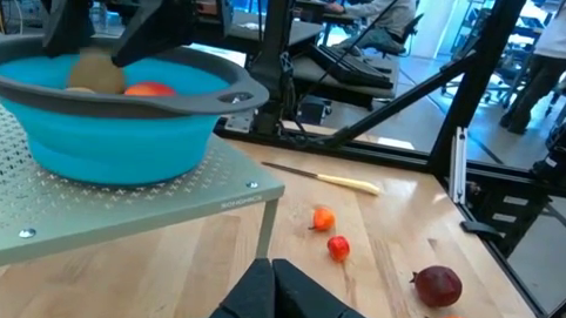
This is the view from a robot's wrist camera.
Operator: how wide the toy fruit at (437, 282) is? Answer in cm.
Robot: 4.7 cm
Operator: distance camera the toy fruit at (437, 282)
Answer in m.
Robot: 0.430 m
